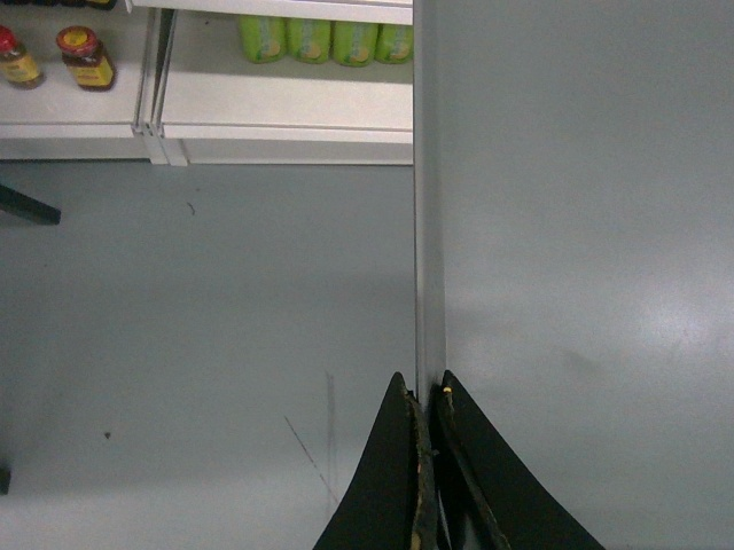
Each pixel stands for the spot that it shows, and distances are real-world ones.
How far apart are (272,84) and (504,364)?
1.055 metres

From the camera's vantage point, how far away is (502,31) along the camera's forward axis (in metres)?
0.132

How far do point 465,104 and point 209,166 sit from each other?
1.109m

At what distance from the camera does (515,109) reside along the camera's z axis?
5.02 inches

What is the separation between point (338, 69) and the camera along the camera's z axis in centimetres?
104.8

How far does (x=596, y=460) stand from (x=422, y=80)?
0.313ft

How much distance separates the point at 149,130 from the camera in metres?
0.969

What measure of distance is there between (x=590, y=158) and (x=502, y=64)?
36 mm

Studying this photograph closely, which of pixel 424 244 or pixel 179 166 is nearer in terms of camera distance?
pixel 424 244

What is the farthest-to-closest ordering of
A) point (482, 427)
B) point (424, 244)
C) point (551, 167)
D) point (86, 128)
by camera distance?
point (86, 128) > point (551, 167) > point (424, 244) > point (482, 427)

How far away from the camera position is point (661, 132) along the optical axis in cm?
13.1

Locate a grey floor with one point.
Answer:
(207, 322)

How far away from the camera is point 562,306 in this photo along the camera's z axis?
4.48 inches

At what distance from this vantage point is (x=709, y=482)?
11.1 cm

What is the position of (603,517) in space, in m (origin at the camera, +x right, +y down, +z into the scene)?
(0.045, 0.047, 0.093)

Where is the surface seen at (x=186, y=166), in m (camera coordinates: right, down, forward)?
(-0.463, -0.283, 1.112)

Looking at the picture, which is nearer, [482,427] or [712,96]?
[482,427]

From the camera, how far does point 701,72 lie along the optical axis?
134 millimetres
